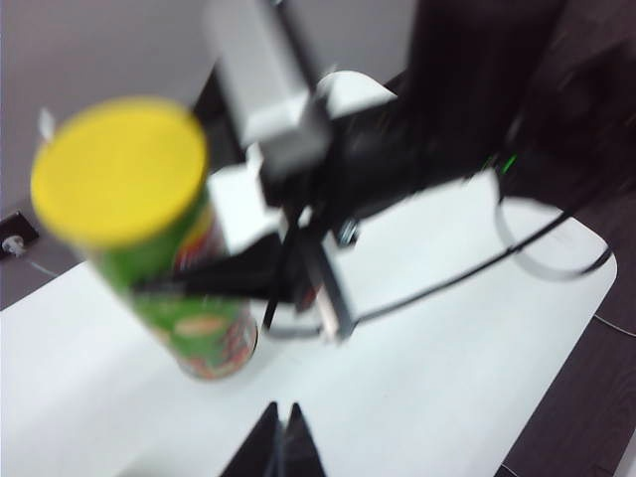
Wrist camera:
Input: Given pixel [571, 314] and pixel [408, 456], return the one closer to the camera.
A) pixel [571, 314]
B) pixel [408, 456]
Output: B
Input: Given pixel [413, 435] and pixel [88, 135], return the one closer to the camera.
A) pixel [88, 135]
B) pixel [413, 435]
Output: A
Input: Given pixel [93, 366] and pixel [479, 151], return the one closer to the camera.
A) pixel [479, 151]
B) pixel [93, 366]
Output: A
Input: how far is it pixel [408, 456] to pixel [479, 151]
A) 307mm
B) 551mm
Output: A
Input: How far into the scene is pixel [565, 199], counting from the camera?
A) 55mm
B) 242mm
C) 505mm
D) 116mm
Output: B
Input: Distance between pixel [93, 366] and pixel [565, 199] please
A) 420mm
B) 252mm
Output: A
